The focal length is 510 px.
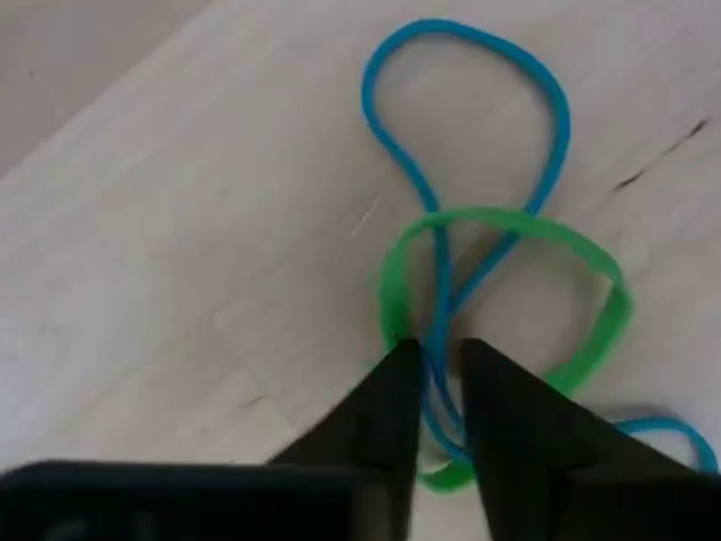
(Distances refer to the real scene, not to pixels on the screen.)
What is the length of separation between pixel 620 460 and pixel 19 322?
10.8cm

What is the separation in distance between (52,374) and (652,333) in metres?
0.121

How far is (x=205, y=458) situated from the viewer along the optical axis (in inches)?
4.23

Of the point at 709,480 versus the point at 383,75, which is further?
the point at 383,75

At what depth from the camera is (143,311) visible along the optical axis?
100mm

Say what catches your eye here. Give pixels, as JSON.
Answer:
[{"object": "green band", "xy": [396, 300]}, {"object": "twisted blue band", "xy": [466, 144]}]

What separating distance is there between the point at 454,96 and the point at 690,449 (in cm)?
8.8

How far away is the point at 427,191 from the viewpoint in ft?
0.305

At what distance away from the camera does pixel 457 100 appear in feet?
0.294

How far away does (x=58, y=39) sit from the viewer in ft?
0.294

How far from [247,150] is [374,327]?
41 mm

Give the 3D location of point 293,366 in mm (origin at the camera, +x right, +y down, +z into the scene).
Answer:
(-13, 19, 102)

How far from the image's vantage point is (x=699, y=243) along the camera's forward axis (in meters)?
0.094

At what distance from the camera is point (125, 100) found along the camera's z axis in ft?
0.300

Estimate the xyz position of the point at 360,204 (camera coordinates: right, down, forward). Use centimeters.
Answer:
(0.0, -1.2, 9.4)

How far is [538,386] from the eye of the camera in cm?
7.9
